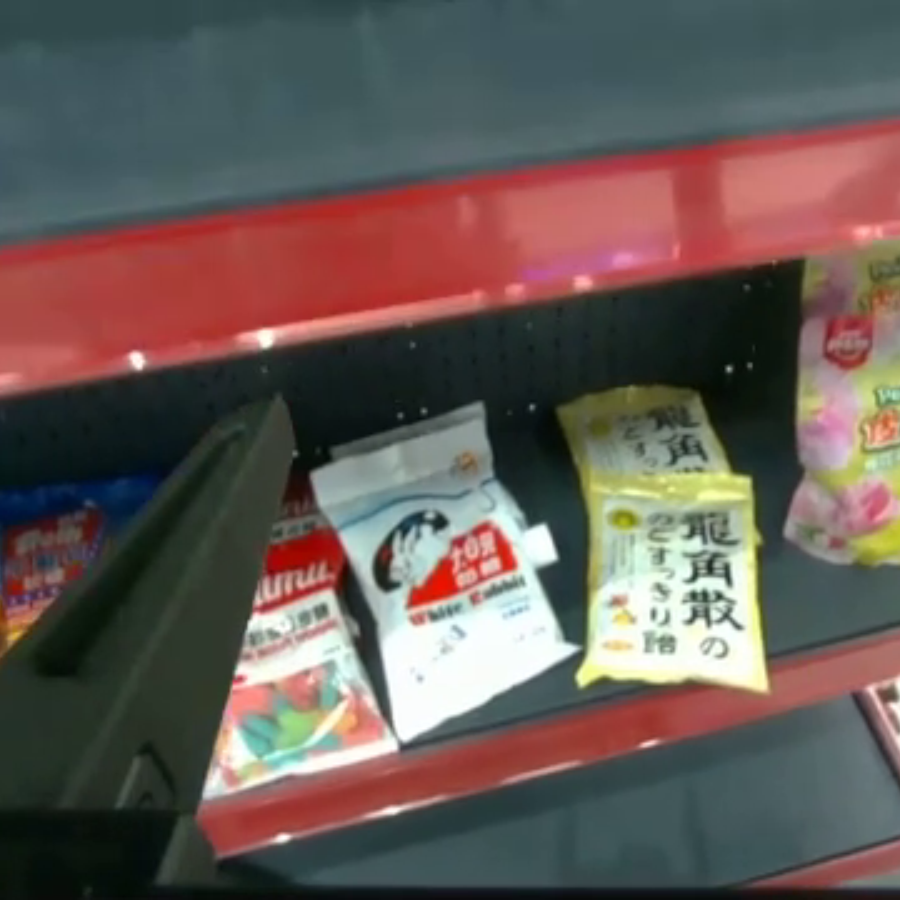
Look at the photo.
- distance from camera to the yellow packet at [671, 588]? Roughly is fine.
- Roughly 60 centimeters.
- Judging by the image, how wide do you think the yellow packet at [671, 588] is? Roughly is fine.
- Roughly 12 centimeters.
